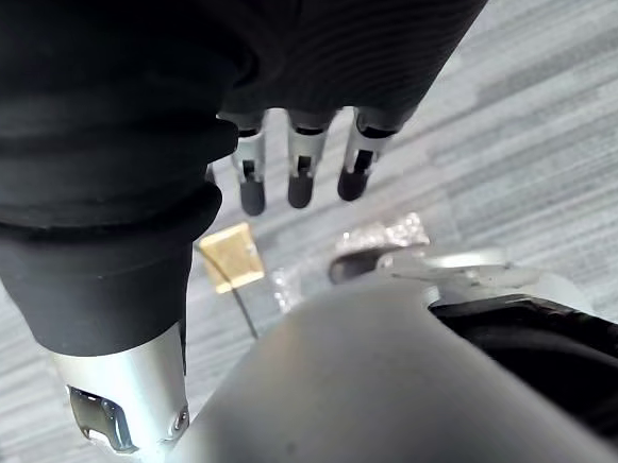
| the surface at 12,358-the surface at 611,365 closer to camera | the surface at 611,365 |
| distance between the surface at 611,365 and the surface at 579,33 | 0.674m |
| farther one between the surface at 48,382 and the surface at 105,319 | the surface at 48,382 |
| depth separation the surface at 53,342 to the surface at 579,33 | 0.477m |
